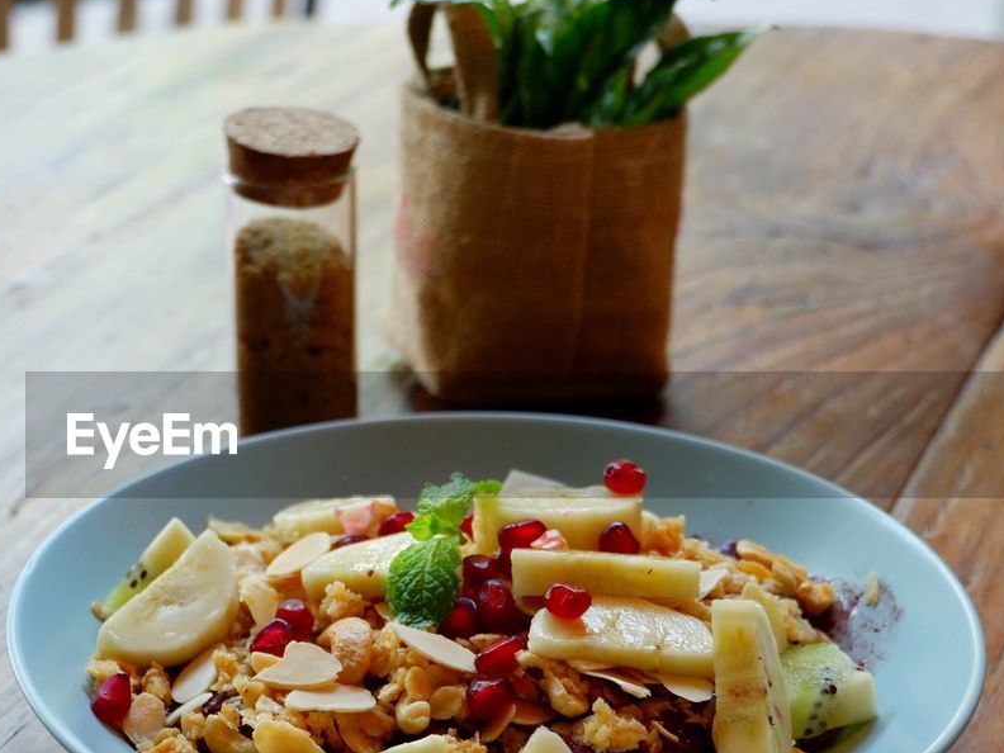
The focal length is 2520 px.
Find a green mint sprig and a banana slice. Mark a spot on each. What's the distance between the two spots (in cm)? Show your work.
Green mint sprig: pixel (432, 554), depth ≈ 57.3 cm
Banana slice: pixel (749, 696), depth ≈ 53.9 cm
Offset across the image ≈ 7.2 cm
Depth offset = 57.3 − 53.9 = 3.4 cm
Distance = √(offset across the image² + depth offset²) = √(7.2² + 3.4²) = 8.0 cm
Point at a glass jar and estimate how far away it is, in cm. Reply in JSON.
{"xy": [292, 265], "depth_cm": 70.9}
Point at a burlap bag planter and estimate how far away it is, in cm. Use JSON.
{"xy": [534, 255], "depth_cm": 72.4}
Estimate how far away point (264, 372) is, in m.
0.722
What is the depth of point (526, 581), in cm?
56.7
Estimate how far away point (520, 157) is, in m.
0.710
